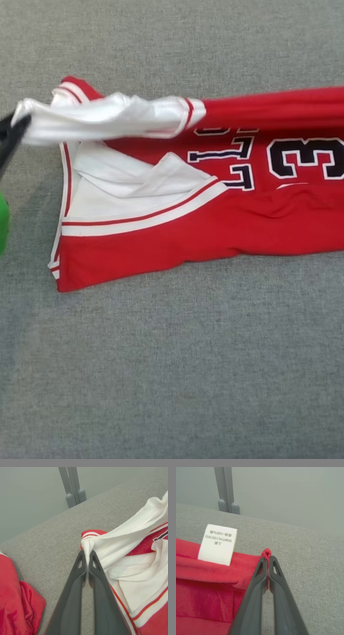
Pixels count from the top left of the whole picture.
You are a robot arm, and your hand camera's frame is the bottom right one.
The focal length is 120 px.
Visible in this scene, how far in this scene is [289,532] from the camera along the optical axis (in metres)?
0.270

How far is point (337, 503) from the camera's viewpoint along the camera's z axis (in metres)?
0.460

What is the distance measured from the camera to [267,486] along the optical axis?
18.68 inches

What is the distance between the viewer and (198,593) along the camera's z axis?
0.149 metres

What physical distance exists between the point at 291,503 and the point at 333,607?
0.454m

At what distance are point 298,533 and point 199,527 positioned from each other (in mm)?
218

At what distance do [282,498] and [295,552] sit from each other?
364 mm

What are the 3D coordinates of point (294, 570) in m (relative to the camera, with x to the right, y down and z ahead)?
(0.059, 0.033, 0.193)

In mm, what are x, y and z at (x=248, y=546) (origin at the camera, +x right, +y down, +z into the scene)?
(-20, -8, 217)

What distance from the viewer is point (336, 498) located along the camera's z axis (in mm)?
449

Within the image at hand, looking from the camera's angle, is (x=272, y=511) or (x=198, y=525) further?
(x=272, y=511)

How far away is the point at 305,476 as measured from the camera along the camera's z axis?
418 millimetres

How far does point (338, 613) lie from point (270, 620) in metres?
0.100

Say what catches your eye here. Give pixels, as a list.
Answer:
- label (217, 545)

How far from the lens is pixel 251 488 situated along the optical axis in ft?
1.626

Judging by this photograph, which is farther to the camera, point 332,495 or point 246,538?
point 332,495

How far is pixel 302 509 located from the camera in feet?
1.688

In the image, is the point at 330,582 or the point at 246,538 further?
the point at 246,538
